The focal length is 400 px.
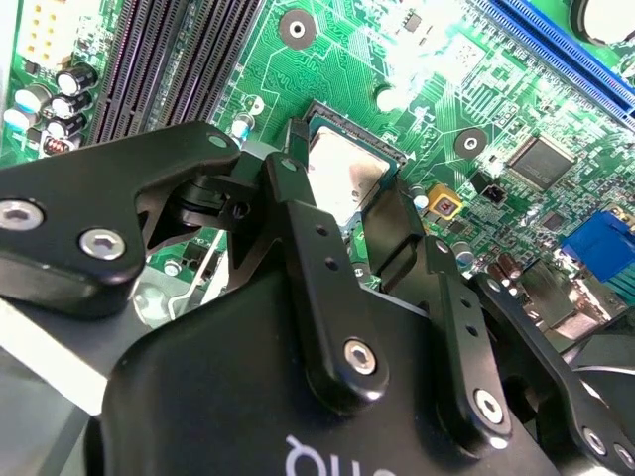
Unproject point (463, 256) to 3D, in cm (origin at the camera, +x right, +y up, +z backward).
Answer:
(6.4, -0.9, -16.9)

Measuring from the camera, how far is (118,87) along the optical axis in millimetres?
133

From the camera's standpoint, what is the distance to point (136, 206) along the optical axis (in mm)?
77

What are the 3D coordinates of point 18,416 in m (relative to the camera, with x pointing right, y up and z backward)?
(-0.159, -0.096, -0.208)

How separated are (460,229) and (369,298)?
95 millimetres

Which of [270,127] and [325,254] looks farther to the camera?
[270,127]

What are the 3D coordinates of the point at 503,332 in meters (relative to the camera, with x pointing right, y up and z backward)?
(0.055, -0.028, -0.114)

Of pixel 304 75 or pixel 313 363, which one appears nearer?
pixel 313 363

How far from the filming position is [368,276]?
0.187 metres

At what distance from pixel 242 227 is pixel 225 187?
0.013 metres

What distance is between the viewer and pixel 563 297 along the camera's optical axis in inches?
6.30

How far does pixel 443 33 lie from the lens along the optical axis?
12.6cm

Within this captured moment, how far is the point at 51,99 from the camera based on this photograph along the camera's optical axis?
0.426 ft

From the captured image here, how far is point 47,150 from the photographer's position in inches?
5.70

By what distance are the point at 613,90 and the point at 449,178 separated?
5.8cm

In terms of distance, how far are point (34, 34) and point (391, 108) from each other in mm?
116

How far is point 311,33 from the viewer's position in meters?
0.127

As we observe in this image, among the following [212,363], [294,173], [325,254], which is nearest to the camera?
[212,363]

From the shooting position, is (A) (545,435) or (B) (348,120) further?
(B) (348,120)

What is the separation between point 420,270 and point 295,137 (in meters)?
0.059

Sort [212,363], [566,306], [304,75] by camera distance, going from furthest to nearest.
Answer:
[566,306]
[304,75]
[212,363]

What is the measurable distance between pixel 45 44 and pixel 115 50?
0.020 m

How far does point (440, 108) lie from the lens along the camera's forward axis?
14.0cm
